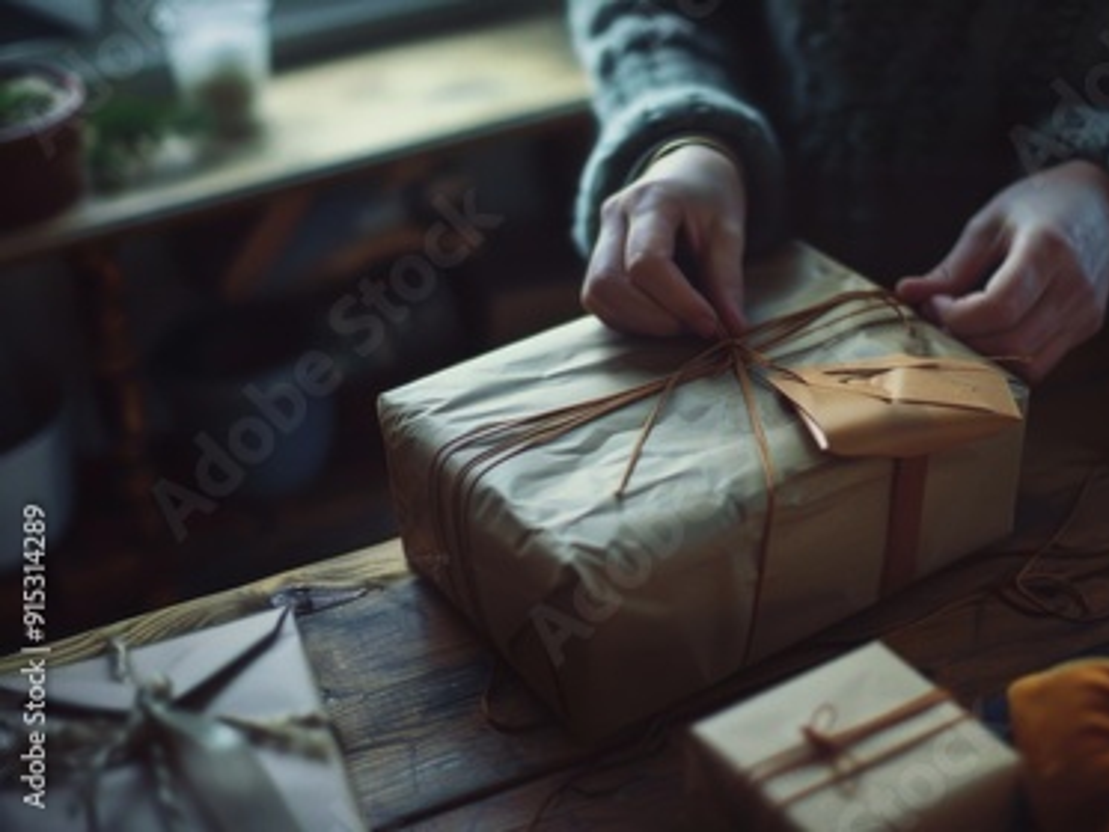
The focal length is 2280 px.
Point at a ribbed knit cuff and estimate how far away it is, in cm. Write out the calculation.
Position in the image: (670, 126)
Endpoints: (590, 156), (780, 158)
Size in pixels = sqrt((780 - 590)^2 + (158 - 156)^2) = 190 px
Real size ≈ 9.5 cm
Distance = focal length * real size / size in pixels = 2280 * 9.5 / 190 = 114.0 cm
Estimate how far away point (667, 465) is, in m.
0.950
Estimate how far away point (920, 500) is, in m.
0.986
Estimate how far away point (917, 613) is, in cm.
100.3
